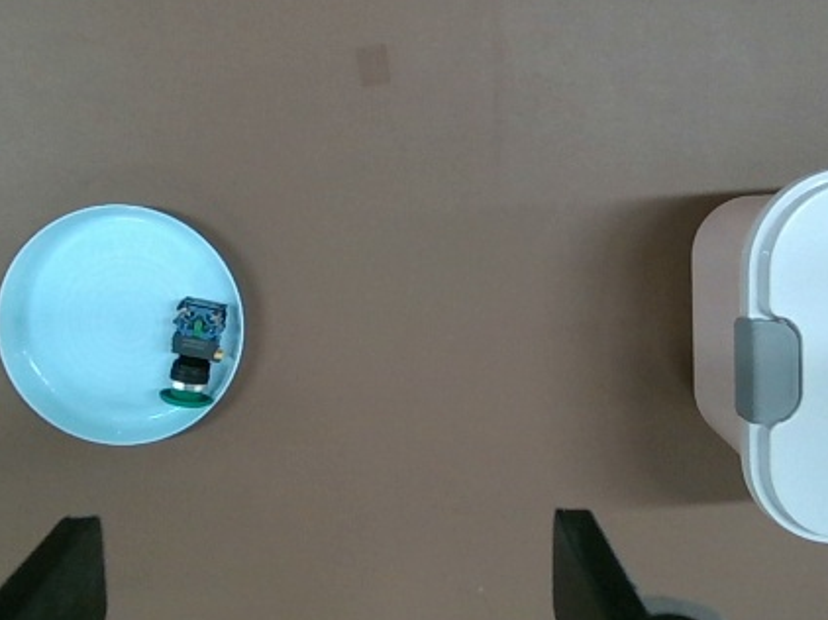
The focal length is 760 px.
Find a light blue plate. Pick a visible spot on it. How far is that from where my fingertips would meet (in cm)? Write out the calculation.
Where the fingertips would meet: at (333, 525), depth ≈ 16.4 cm
Light blue plate: at (93, 289), depth ≈ 58.4 cm
Ahead = object depth − fingertip depth = 58.4 − 16.4 = 42.0 cm
Right of the fingertips ≈ -21.1 cm
Down from the fingertips ≈ -2.3 cm
Distance = √(ahead² + right² + down²) = √(42.0² + (-21.1)² + (-2.3)²) = 47.1 cm
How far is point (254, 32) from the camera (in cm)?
57.4
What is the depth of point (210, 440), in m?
0.60
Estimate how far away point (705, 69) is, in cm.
59.3
